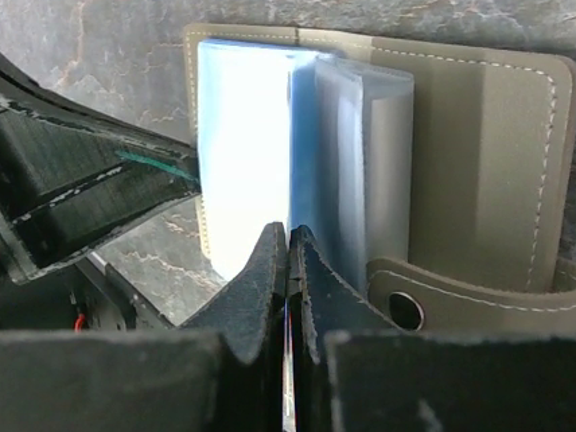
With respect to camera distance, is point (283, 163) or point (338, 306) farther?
point (283, 163)

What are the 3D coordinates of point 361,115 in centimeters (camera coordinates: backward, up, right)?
(-13.6, 2.6, 1.9)

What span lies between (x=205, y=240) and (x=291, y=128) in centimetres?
9.9

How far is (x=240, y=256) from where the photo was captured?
20.4cm

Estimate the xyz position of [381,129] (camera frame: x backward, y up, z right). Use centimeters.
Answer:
(-13.8, 2.3, 2.5)

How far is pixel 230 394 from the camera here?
0.044 metres

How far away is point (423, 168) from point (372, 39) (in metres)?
0.041

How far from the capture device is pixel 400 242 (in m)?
0.151

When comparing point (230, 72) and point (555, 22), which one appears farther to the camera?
point (230, 72)

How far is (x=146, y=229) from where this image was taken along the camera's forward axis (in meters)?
0.310

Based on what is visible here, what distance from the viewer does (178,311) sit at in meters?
0.301

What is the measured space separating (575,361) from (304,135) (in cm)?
13.3

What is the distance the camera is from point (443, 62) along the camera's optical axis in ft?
0.432

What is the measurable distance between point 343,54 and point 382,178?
4.4 centimetres

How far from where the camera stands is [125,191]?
0.693 feet

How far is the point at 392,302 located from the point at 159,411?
11.6 cm

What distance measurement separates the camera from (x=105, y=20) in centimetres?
28.9

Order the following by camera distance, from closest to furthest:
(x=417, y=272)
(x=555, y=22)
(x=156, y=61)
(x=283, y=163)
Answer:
(x=555, y=22), (x=417, y=272), (x=283, y=163), (x=156, y=61)

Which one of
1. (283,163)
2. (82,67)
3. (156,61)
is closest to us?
(283,163)

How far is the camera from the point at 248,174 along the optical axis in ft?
0.615

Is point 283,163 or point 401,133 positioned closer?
point 401,133

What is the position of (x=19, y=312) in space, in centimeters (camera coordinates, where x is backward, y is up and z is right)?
(-37.3, -6.7, -18.7)
